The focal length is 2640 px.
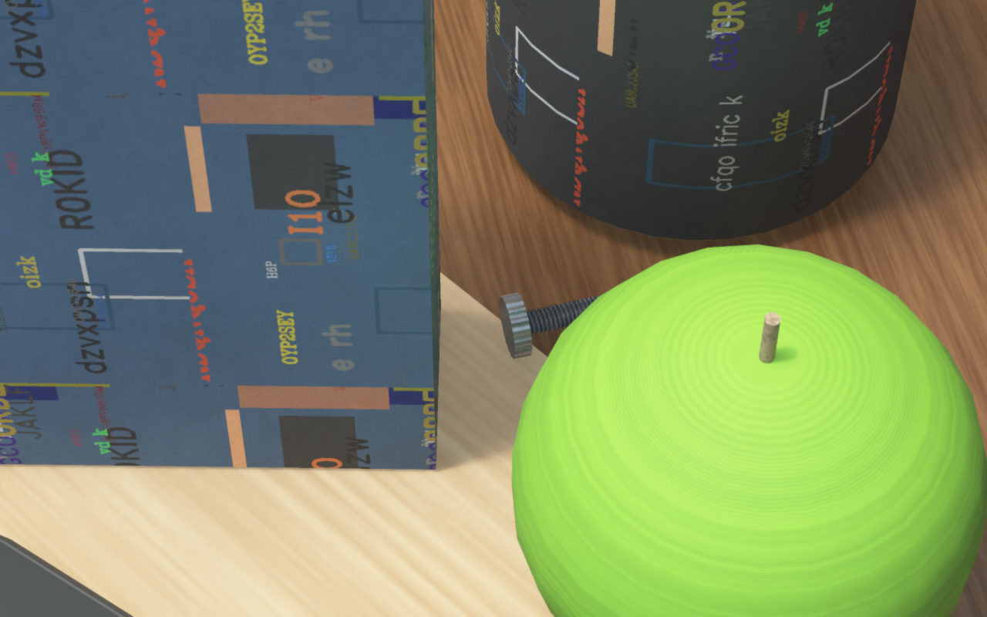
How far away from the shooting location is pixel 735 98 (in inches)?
18.56

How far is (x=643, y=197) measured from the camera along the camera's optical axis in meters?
0.497

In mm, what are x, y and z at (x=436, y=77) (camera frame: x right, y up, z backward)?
(-12, 47, -537)

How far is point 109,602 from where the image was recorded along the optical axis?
457 mm

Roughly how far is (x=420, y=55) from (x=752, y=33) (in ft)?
0.295

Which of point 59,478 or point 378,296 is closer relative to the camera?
point 378,296

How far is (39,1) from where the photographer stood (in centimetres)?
37.9

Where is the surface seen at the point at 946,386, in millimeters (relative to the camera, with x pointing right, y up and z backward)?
(72, -12, -419)

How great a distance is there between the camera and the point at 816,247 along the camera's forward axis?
51.2 cm

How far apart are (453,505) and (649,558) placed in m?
0.079

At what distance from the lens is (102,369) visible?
45.5 centimetres

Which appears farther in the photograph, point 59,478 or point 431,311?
point 59,478

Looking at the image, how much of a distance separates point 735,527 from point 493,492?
0.087m

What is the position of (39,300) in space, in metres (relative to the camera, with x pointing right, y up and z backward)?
(-0.075, 0.001, -0.439)

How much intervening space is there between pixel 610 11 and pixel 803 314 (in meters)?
0.075

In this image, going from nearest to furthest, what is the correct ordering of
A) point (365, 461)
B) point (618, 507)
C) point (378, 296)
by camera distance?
point (618, 507)
point (378, 296)
point (365, 461)

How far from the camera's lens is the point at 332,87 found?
1.292 ft

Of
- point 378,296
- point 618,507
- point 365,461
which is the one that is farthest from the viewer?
point 365,461

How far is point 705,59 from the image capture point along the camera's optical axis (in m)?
0.463

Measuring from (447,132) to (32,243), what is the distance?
124 millimetres

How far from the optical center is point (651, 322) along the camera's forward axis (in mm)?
417

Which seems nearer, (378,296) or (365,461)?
(378,296)
